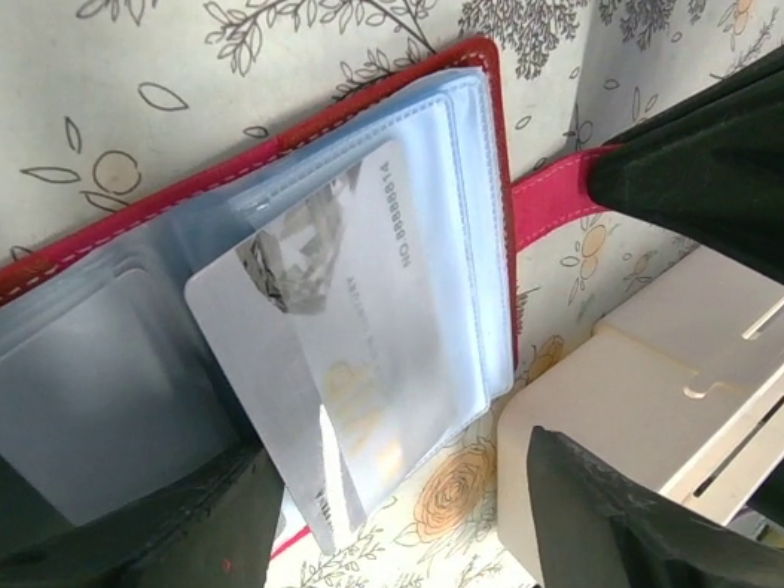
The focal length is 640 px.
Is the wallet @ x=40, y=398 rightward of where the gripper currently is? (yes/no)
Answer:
No
